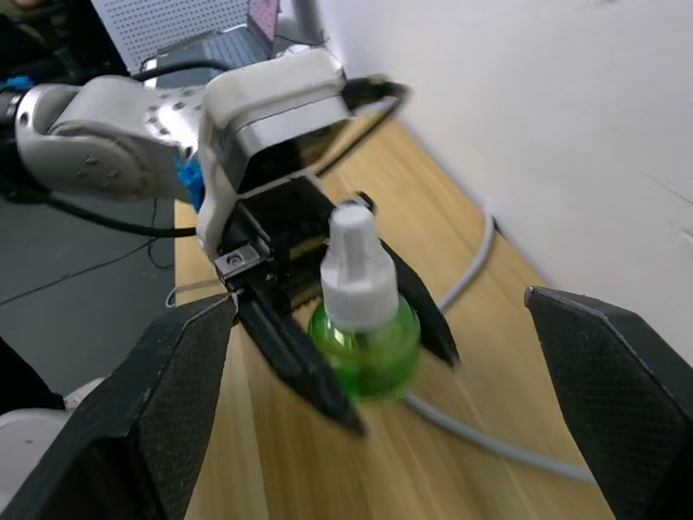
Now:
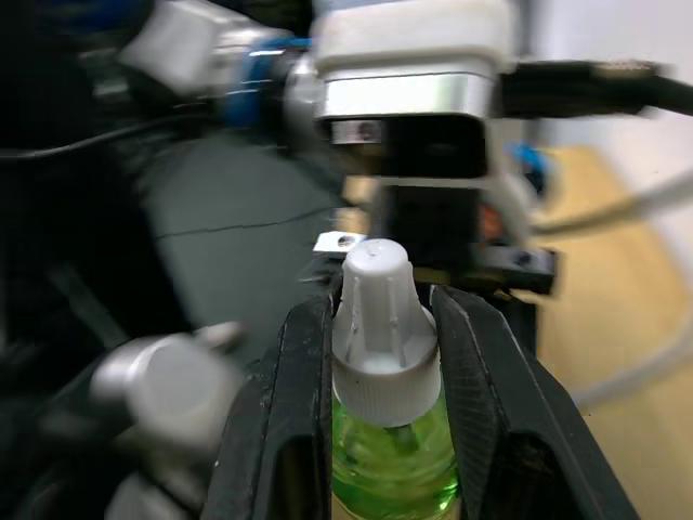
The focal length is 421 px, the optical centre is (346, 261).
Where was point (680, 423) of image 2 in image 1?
[497, 319]
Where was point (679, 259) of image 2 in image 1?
[473, 187]
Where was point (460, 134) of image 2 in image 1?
moved
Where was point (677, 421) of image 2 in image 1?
[495, 319]
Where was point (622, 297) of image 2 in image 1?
[438, 232]
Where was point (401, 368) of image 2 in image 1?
moved
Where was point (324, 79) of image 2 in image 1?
moved
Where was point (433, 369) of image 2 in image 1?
on the gripper
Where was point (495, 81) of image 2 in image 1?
moved
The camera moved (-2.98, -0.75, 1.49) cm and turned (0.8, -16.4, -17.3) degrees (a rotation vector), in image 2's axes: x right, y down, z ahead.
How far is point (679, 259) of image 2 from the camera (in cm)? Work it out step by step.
In image 1: (473, 187)
Lens distortion: too large to triangulate
Estimated depth ≈ 36.3 cm
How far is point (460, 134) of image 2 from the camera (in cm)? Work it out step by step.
In image 1: it moved, so can't triangulate
Estimated depth ≈ 10.2 cm
